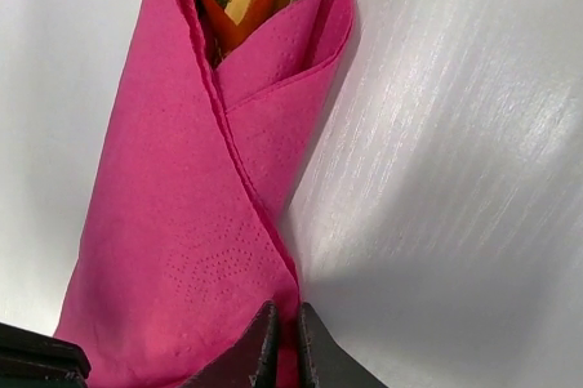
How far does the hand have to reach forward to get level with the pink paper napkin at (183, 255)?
about 1.6 centimeters
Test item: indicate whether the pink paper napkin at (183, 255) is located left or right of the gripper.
left
